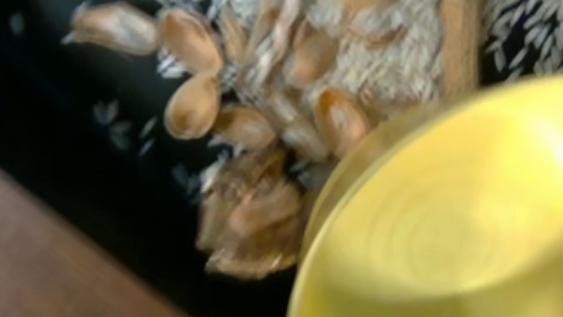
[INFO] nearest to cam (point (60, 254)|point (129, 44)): point (129, 44)
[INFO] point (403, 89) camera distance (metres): 0.140
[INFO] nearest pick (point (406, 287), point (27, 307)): point (406, 287)
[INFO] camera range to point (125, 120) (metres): 0.153
